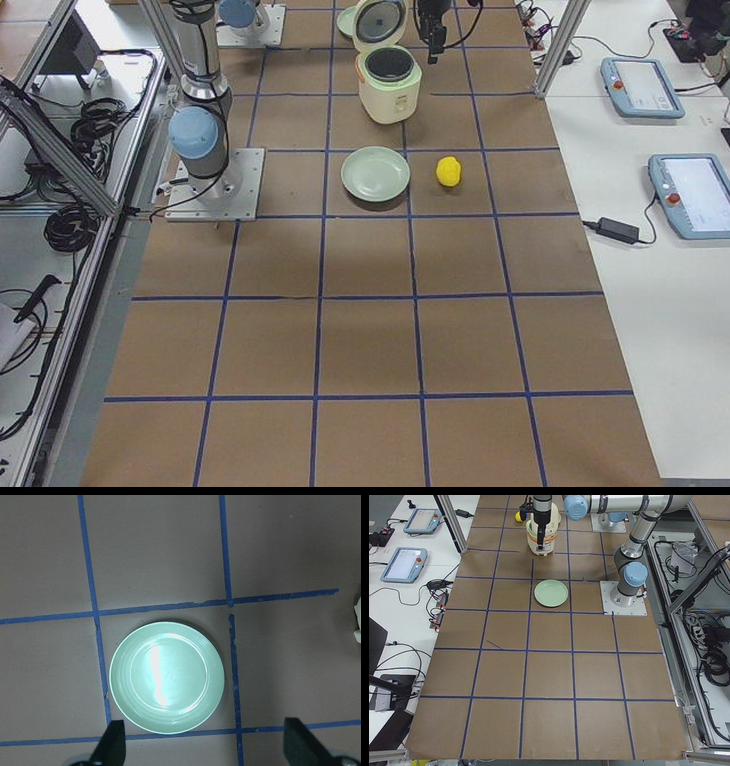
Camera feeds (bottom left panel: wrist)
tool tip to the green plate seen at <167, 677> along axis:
31.9 centimeters
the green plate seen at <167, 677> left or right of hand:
left
